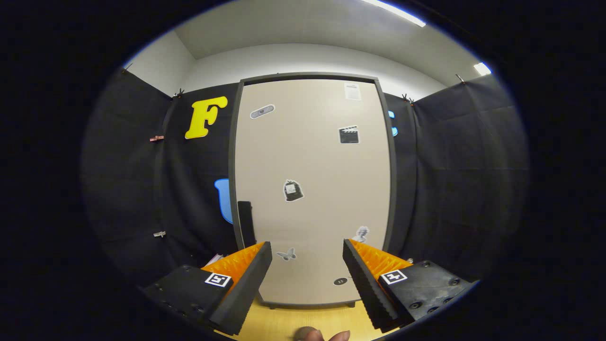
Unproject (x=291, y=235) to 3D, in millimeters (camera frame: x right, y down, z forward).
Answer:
(-37, 173, 335)

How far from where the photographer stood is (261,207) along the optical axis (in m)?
0.336

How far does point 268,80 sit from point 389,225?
0.568 m

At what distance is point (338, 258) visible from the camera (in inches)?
13.17

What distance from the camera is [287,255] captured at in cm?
33.2

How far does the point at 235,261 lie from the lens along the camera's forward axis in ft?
0.327

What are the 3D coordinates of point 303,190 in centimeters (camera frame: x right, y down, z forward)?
(-0.8, 4.8, 34.0)

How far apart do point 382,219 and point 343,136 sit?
0.851 feet

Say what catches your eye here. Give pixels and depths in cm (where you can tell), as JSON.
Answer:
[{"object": "wooden floor", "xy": [303, 317]}, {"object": "black handle", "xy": [245, 222], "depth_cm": 33.0}, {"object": "shoe cabinet", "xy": [312, 189]}]

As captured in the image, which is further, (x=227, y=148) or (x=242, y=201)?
(x=227, y=148)

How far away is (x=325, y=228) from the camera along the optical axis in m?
0.337

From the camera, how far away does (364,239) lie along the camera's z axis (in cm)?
33.6

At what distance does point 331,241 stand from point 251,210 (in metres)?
0.212

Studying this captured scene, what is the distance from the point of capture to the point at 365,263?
0.099 meters

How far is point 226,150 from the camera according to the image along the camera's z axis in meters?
0.747

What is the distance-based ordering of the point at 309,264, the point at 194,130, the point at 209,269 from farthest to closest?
the point at 194,130 → the point at 309,264 → the point at 209,269

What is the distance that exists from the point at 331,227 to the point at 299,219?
7.8 centimetres
